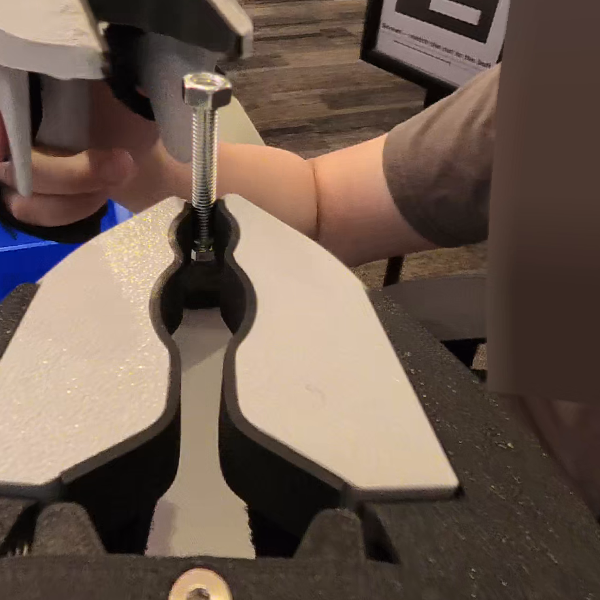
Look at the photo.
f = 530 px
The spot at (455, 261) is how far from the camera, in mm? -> 1627 millimetres
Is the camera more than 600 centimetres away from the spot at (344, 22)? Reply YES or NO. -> NO
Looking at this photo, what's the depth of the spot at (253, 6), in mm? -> 3171 millimetres
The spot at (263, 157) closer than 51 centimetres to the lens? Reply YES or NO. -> YES
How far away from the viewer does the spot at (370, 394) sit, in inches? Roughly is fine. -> 3 inches
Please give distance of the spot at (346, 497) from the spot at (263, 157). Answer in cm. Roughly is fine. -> 34 centimetres
